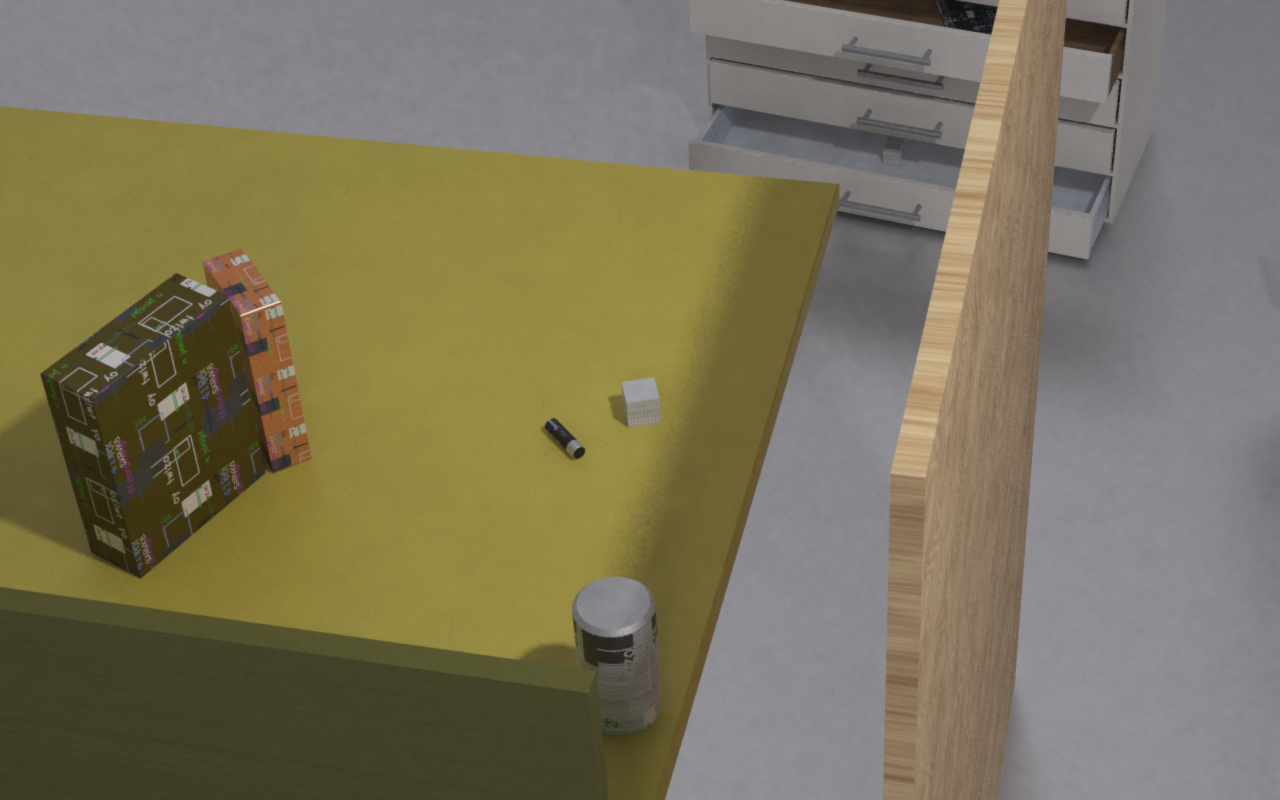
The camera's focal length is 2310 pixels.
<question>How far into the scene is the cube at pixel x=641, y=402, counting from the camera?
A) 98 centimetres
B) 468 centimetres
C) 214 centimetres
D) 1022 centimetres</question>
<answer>C) 214 centimetres</answer>
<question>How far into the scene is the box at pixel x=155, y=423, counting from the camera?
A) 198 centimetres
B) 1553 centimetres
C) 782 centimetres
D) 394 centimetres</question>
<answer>A) 198 centimetres</answer>
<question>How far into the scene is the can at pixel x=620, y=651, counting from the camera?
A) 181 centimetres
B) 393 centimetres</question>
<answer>A) 181 centimetres</answer>
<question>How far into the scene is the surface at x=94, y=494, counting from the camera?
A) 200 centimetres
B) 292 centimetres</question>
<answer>A) 200 centimetres</answer>
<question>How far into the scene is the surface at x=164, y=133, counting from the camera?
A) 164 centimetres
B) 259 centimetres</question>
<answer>B) 259 centimetres</answer>
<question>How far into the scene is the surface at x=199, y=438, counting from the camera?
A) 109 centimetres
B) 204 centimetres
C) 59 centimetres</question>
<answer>B) 204 centimetres</answer>
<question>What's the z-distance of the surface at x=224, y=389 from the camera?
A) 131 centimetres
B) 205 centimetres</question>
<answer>B) 205 centimetres</answer>
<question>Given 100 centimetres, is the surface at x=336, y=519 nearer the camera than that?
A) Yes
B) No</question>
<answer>B) No</answer>
